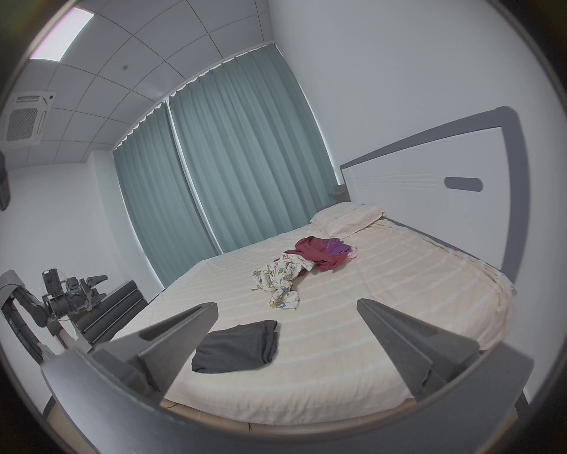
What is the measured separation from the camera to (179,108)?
1.586 metres

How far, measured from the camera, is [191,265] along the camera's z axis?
7.123ft

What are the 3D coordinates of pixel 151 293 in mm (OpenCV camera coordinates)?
(-2298, 1142, 2032)

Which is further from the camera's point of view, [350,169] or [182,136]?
[182,136]

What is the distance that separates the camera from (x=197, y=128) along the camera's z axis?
1.672m

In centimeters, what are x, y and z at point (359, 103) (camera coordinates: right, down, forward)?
(44.3, -71.8, 67.5)

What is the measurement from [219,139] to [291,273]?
188.6 cm

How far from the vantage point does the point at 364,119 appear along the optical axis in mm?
720

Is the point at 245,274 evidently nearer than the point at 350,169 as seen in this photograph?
Yes

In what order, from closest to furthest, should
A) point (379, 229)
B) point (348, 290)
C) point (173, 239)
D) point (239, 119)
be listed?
point (348, 290), point (379, 229), point (239, 119), point (173, 239)

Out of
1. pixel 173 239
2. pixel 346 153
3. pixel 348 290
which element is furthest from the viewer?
pixel 173 239

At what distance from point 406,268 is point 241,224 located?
5.976ft

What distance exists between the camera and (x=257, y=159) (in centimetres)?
175.9

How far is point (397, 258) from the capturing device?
55.3cm

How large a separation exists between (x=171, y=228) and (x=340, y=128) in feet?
8.326

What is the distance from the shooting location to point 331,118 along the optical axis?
1178 millimetres

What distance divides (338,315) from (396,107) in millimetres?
838

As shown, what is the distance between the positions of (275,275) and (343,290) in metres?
0.325

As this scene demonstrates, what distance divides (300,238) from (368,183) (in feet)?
2.213

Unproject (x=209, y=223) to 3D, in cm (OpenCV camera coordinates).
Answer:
(-100.4, -6.3, 197.9)

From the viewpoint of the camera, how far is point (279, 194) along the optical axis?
6.088 feet

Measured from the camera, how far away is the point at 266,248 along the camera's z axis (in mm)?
1375
